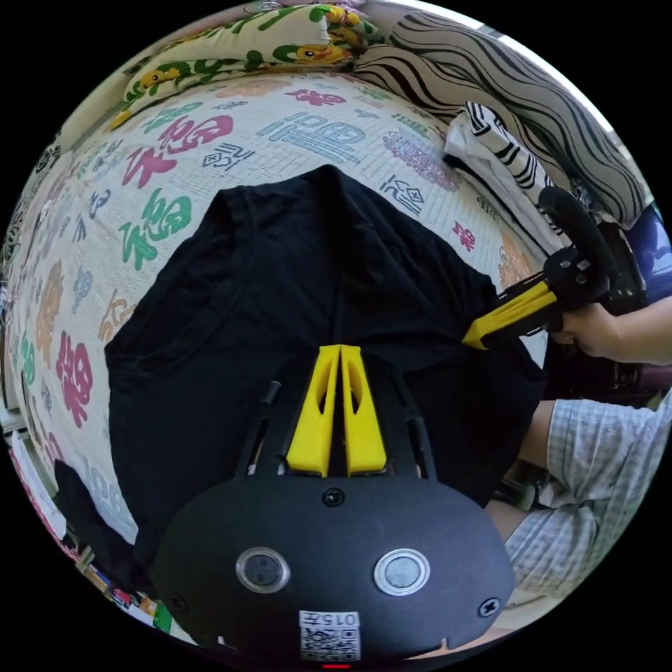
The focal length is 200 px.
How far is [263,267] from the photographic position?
0.536 ft

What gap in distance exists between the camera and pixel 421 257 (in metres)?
0.197

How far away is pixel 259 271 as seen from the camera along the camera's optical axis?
0.162 m

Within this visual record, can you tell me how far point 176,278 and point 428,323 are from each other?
257 millimetres

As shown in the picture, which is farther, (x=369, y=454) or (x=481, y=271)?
(x=481, y=271)

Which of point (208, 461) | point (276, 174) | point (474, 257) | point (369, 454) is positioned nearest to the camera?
point (369, 454)

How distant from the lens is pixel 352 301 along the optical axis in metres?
0.180

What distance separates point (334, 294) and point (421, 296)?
0.090 metres

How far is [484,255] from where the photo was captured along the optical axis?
255mm

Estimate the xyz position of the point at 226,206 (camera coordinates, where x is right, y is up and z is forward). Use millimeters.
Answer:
(-113, 136, 149)

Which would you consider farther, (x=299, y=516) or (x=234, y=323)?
(x=234, y=323)

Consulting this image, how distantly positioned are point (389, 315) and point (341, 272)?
0.061m

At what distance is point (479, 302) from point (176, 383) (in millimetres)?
360

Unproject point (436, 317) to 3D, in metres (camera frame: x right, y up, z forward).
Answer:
(0.105, 0.028, 0.198)

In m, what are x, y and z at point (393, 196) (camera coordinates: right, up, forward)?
(0.072, 0.196, 0.214)

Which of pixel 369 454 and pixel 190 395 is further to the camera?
pixel 190 395

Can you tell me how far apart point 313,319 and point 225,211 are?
145mm

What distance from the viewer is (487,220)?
274 mm

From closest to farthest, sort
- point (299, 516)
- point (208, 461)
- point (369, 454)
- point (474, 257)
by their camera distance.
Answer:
point (299, 516), point (369, 454), point (208, 461), point (474, 257)

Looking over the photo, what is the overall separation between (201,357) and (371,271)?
17.3cm

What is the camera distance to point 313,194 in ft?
0.587

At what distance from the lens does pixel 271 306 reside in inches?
6.47

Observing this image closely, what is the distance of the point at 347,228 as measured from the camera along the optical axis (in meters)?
0.173
